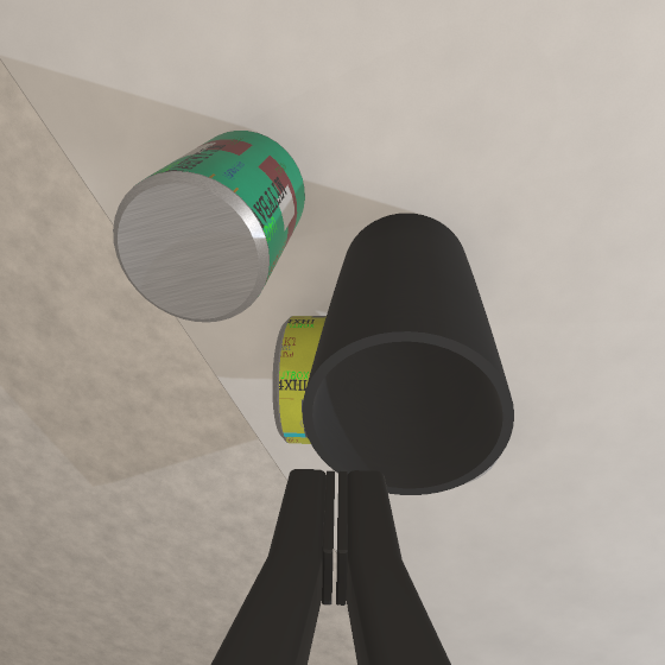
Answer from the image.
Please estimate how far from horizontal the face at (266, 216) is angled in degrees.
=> 90°
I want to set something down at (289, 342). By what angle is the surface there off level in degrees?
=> 67°
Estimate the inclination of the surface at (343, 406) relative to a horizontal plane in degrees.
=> 90°
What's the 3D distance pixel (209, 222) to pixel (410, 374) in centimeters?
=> 15 cm
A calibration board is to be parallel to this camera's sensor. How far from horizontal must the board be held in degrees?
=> 31°
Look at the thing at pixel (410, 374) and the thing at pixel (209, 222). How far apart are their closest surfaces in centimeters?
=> 3 cm
